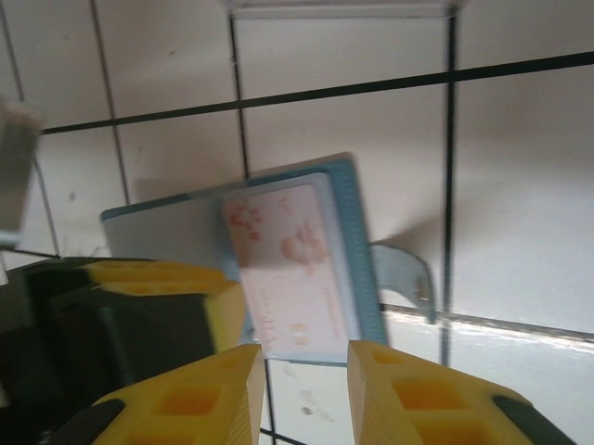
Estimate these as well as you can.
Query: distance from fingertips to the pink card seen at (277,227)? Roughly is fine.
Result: Looks like 10 cm.
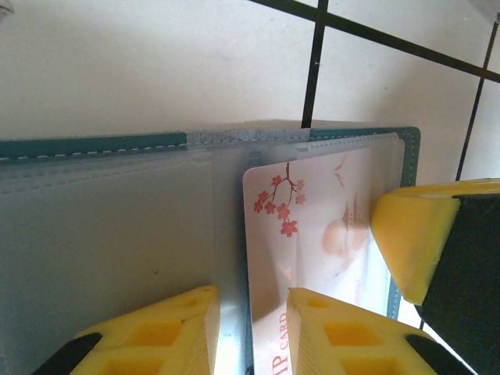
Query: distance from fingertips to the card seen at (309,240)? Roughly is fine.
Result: Looks like 3 cm.
